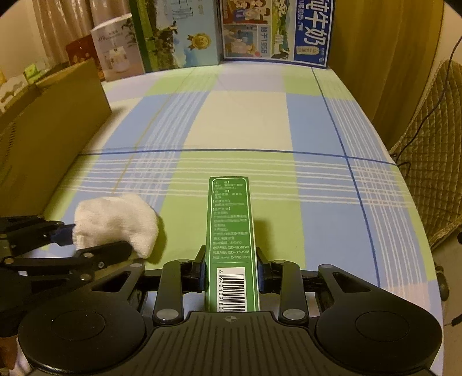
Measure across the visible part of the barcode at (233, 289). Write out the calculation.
Real size ≈ 1.4 cm
Edge pixels: (216, 290), (245, 289)
Apparent size = √((245 - 216)² + (290 - 289)²) = 29 px
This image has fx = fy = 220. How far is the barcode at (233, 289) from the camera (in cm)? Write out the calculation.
Depth = focal length · real size / apparent size = 220 · 1.4 / 29 = 10.6 cm
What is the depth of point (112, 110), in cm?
38.0
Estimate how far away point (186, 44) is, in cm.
42.8
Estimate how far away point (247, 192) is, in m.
0.14
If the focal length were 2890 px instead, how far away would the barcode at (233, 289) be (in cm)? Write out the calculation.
Depth = focal length · real size / apparent size = 2890 · 1.4 / 29 = 139.5 cm
